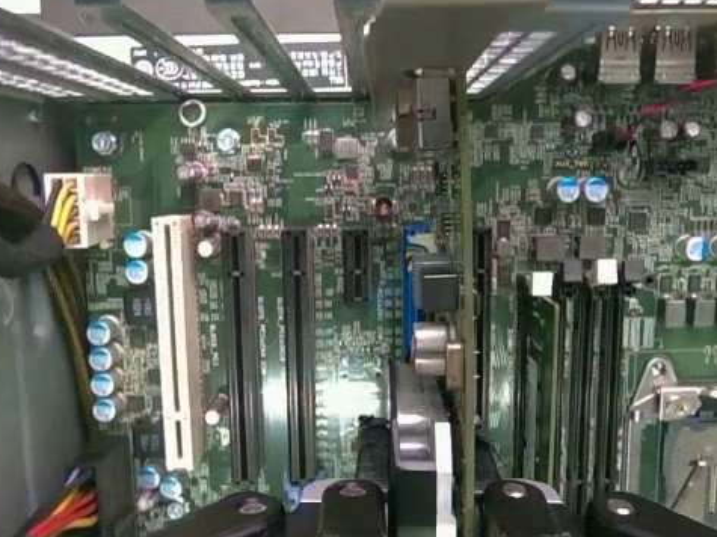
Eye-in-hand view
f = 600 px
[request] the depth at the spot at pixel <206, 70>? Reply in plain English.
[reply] The z-distance from the camera to the spot at pixel <206, 70> is 153 mm.
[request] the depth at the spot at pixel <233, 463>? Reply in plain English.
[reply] The z-distance from the camera to the spot at pixel <233, 463> is 216 mm.
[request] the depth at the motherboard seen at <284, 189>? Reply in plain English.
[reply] The z-distance from the camera to the motherboard seen at <284, 189> is 204 mm.
